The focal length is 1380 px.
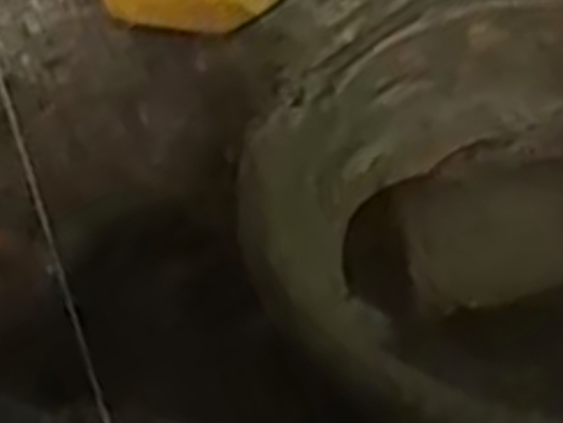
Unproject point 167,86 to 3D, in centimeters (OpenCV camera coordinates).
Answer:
(-6.6, -7.1, 79.3)

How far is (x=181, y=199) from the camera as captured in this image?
0.752m

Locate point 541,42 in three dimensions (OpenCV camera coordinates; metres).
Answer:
(0.117, -0.076, 0.635)

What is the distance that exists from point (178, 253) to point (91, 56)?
5.96 inches

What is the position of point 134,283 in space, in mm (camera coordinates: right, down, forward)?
(-77, 37, 721)

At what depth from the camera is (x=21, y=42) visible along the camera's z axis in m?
0.813

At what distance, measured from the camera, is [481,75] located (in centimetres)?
64.4

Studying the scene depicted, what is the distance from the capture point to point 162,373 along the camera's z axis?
67.8cm

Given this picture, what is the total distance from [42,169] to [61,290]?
104 mm

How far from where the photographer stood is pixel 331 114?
59.9 cm

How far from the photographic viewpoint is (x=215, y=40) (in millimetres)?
808

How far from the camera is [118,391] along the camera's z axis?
0.673m

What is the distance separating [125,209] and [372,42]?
0.201 meters

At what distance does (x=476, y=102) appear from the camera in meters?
0.650

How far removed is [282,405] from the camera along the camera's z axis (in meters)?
0.665
